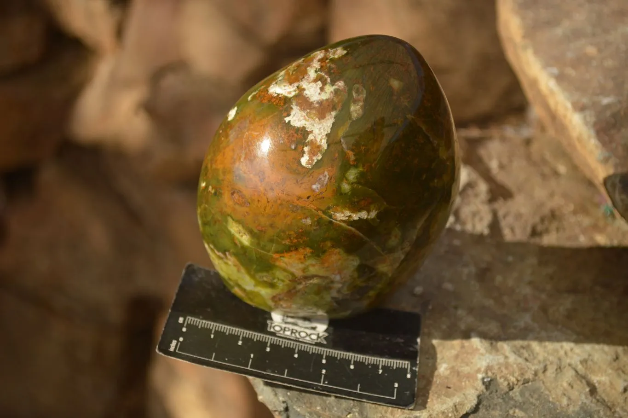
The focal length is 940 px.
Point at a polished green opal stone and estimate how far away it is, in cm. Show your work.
Position in the image: (330, 180)
Endpoints: (245, 301), (418, 54)
Size in the image = √((418 − 245)² + (301 − 54)²) = 302 px
Real size ≈ 9.7 cm
Distance from the camera = focal length × real size / size in the image = 940 × 9.7 / 302 = 30.2 cm
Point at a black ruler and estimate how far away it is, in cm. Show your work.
Position in the image: (294, 343)
Endpoints: (168, 316), (415, 369)
Size in the image = √((415 − 168)² + (369 − 316)²) = 253 px
Real size ≈ 8.9 cm
Distance from the camera = focal length × real size / size in the image = 940 × 8.9 / 253 = 33.1 cm
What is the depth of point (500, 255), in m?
0.38
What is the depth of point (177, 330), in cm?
33.5
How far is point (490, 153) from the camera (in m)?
0.44
